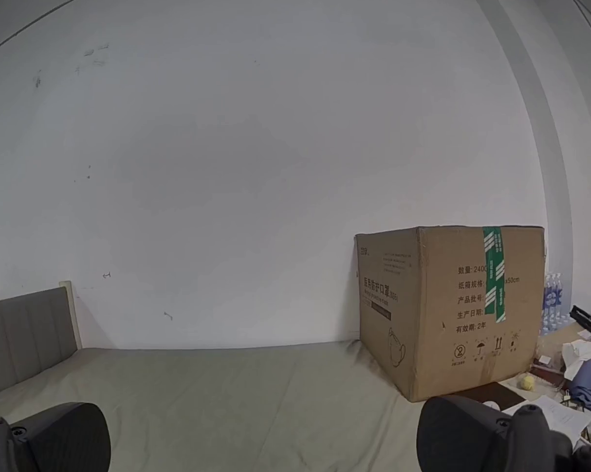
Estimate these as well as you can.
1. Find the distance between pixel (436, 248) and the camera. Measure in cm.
68.5 centimetres
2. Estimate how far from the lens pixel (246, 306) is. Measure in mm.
1248 millimetres
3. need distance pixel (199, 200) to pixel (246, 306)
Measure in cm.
55.1 centimetres
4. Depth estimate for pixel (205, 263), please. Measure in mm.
1244 millimetres
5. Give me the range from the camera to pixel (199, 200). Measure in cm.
125.4 centimetres
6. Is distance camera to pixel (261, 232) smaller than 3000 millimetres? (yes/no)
yes
